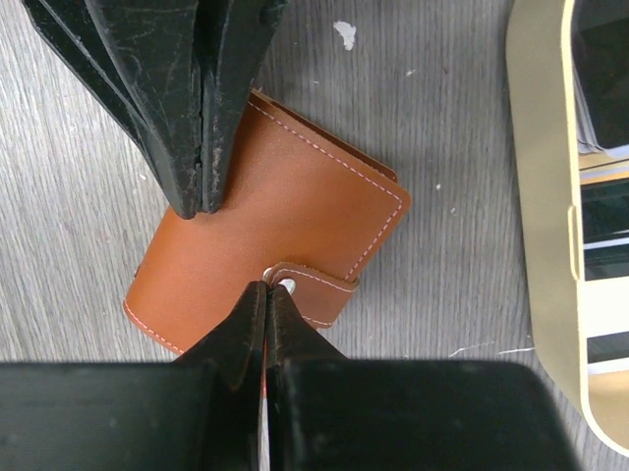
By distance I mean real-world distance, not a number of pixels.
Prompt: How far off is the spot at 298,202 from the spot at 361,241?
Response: 2.6 cm

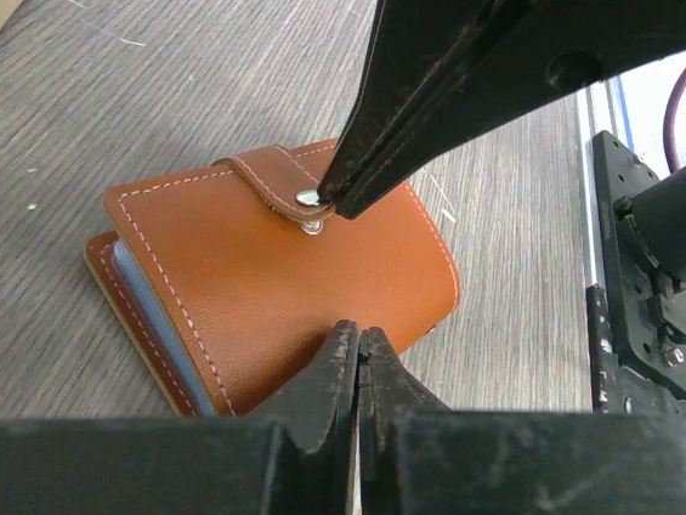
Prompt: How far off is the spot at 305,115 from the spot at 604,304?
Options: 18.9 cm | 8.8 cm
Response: 18.9 cm

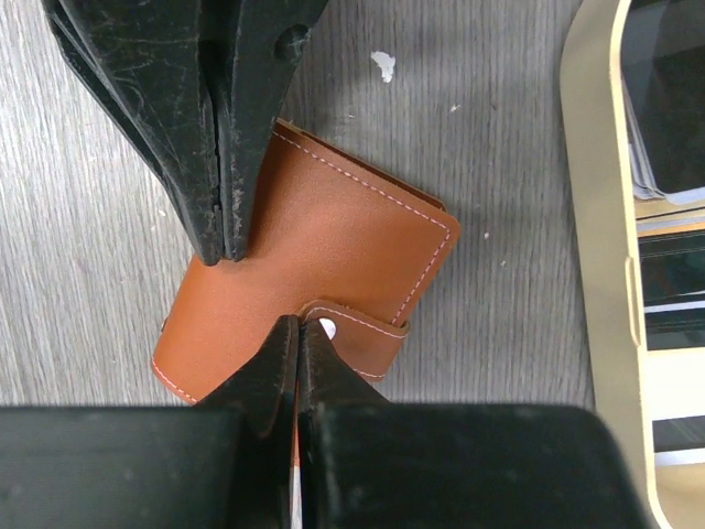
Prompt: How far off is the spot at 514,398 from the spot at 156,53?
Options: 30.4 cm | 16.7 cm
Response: 16.7 cm

